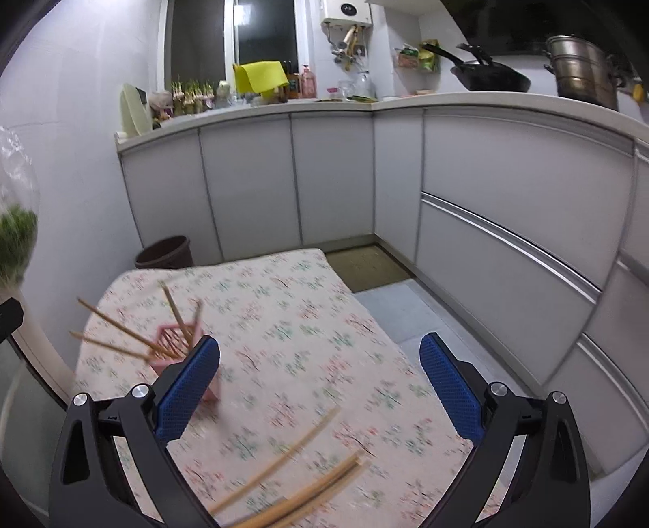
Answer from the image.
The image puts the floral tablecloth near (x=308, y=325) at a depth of 441 mm.
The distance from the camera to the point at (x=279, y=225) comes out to 1167 mm.
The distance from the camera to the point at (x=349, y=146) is 1069 mm.
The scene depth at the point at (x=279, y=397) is 315 mm.
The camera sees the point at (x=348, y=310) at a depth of 467 mm.
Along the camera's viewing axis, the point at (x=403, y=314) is 897 mm out.
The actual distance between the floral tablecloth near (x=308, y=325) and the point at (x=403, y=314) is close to 569 mm.
